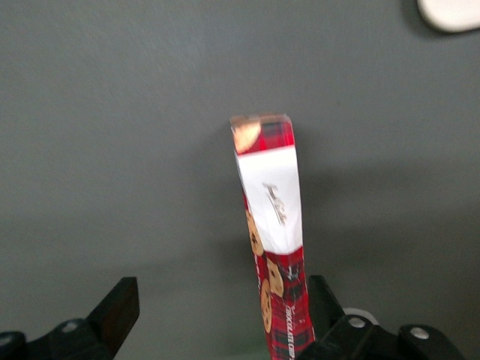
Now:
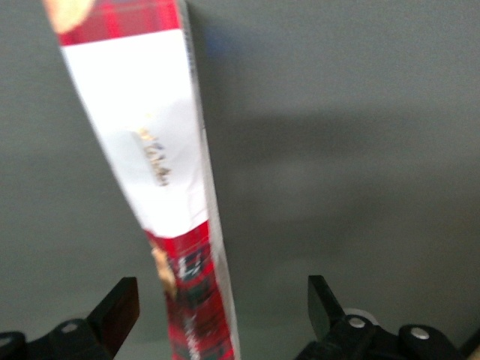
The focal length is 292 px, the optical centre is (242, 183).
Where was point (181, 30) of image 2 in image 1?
[293, 145]
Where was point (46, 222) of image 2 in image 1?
[165, 255]
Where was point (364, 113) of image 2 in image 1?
[390, 173]
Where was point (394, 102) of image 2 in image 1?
[411, 165]
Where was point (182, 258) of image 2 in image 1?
[290, 267]
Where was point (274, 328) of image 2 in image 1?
hidden
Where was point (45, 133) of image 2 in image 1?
[175, 194]
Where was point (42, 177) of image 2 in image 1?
[168, 223]
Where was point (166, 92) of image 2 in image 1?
[286, 175]
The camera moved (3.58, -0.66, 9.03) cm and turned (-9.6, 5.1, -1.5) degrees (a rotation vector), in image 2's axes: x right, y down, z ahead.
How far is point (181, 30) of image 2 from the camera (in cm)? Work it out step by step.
Match in image 1: (293, 145)
Lens distortion: small
With the camera's turn undone = (293, 145) rotated by (9.6, -5.1, 1.5) degrees = (270, 95)
Shift in x = 270 − 181 = 89 px
Pixels from centre = 270 − 242 = 28 px
Depth = (focal length × move right − pixels from centre × move ahead) / shift = (292 × 3.58 − 28 × 9.03) / 89 = (1045.36 − 252.84) / 89 = 792.52 / 89 = 8.9 cm
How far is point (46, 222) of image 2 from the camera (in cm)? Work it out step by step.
Match in image 1: (165, 255)
Lens distortion: small
With the camera's turn undone = (165, 255) rotated by (9.6, -5.1, 1.5) degrees = (138, 204)
Shift in x = 138 − 46 = 92 px
Pixels from centre = 138 − 242 = -104 px
Depth = (focal length × move right − pixels from centre × move ahead) / shift = (292 × 3.58 − (-104) × 9.03) / 92 = (1045.36 − (-939.12)) / 92 = 1984.48 / 92 = 21.6 cm
